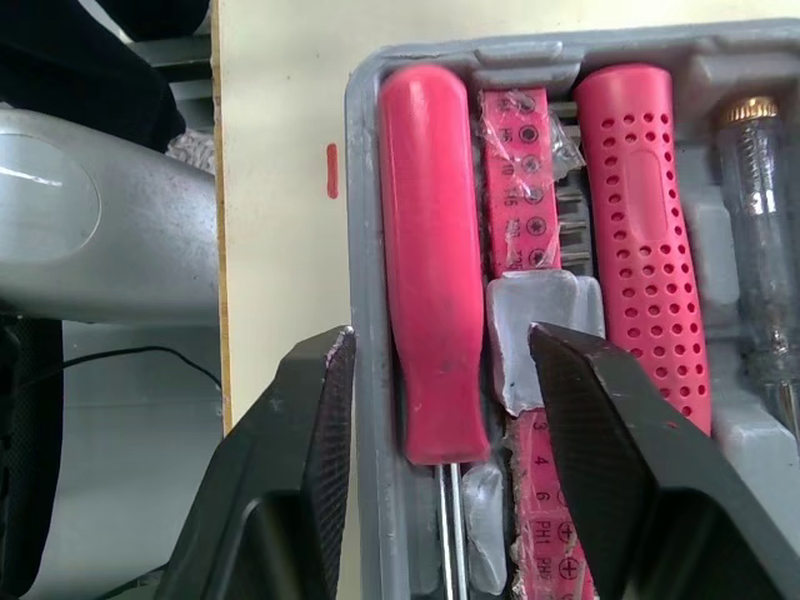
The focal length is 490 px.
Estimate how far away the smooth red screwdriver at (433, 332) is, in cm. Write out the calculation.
Real size ≈ 2.0 cm
Endpoints: (394, 335), (482, 330)
Size in the image = √((482 - 394)² + (335 - 330)²) = 88 px
Depth = focal length · real size / size in the image = 490 · 2.0 / 88 = 11.1 cm
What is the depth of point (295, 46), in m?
0.145
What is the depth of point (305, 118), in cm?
14.2
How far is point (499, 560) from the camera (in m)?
0.111
